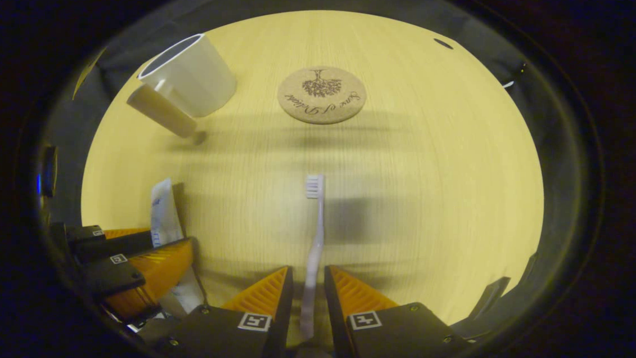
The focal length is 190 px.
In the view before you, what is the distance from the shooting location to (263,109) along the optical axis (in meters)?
0.173

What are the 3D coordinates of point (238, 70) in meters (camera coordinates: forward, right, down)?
(0.191, -0.107, -0.175)

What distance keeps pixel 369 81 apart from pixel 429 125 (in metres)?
0.090

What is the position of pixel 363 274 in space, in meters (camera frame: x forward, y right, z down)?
(0.138, 0.043, 0.096)

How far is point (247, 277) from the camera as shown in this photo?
0.449ft

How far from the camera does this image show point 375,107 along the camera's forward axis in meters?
0.173

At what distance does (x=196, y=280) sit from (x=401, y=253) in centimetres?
21.2

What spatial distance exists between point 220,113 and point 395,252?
245 millimetres

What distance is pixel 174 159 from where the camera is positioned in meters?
0.163

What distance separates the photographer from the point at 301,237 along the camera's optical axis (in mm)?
146

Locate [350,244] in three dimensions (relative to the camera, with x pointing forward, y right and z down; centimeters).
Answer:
(14.4, 2.9, 6.2)

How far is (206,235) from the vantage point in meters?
0.145

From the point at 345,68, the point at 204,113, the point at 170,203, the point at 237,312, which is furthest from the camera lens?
the point at 345,68

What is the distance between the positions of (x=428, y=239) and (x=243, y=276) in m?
0.183

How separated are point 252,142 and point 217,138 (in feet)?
0.144

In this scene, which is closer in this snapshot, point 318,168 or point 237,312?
point 237,312

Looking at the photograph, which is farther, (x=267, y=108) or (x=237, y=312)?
(x=267, y=108)

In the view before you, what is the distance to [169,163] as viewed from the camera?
16.2 centimetres

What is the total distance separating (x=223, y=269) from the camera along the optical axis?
138mm

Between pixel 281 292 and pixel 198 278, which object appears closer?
pixel 281 292

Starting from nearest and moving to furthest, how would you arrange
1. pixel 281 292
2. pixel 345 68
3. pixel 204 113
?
pixel 281 292, pixel 204 113, pixel 345 68

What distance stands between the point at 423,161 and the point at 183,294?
29.8cm

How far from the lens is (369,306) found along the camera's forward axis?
7.4cm
